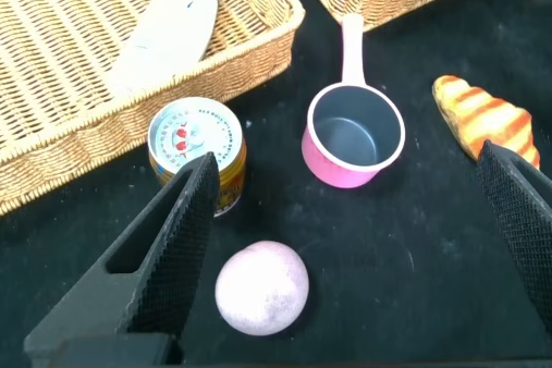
> Distance from the egg at (262, 284) to the can at (194, 129), in centimetres? Just the number.
12
> Does a 14 cm opening suffice to grasp the egg across its width? True or false?
true
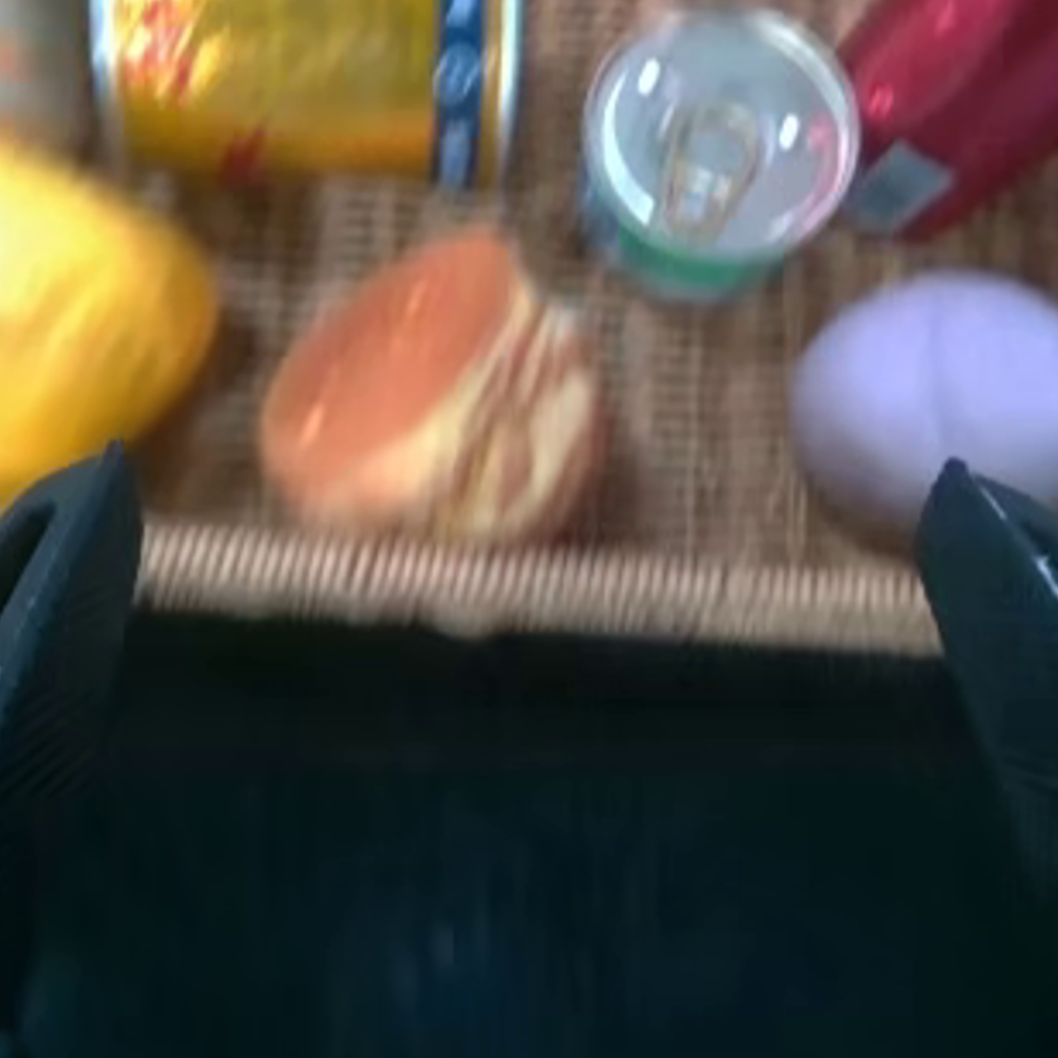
> Does a 5 cm opening suffice to grasp the can at (723, 108) across its width? True or false?
false
